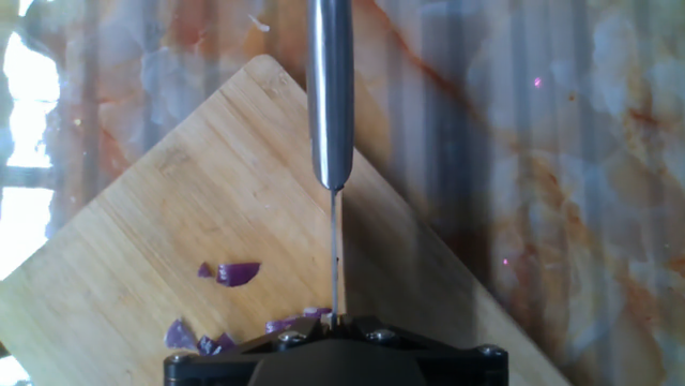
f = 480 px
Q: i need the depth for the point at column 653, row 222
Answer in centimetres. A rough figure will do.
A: 30 cm
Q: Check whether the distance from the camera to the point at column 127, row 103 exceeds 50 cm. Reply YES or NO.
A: NO
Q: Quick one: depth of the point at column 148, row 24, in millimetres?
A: 322 mm
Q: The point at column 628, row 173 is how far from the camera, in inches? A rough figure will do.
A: 12 in
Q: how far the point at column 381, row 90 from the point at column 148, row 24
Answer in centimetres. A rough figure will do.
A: 16 cm
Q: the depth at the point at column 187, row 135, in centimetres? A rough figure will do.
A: 30 cm
